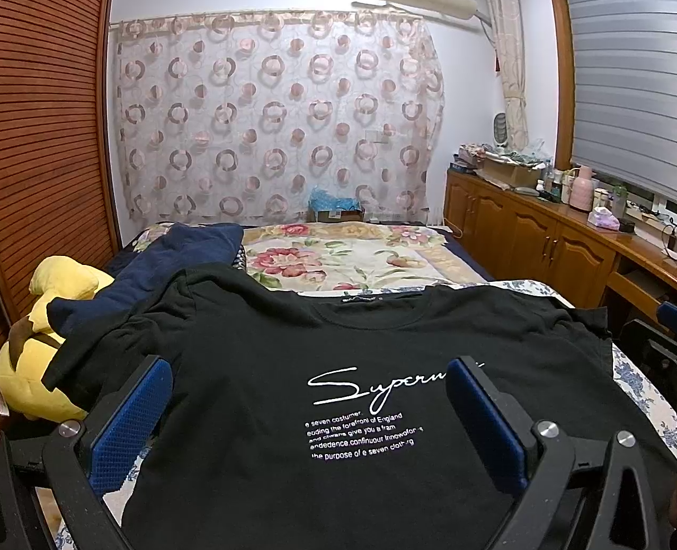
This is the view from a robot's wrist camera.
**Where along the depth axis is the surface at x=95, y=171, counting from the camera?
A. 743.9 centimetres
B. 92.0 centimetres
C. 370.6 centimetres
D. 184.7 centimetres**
B

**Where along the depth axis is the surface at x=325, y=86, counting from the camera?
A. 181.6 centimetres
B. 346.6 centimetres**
A

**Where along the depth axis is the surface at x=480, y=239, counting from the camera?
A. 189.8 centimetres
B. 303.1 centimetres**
A

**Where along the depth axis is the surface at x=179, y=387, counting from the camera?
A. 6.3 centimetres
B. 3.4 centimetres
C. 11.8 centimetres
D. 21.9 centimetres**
D

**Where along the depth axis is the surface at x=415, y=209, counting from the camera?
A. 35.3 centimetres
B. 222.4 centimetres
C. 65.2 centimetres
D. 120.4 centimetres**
B

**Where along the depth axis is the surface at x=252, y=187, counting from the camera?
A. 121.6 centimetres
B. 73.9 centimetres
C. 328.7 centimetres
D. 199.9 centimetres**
D

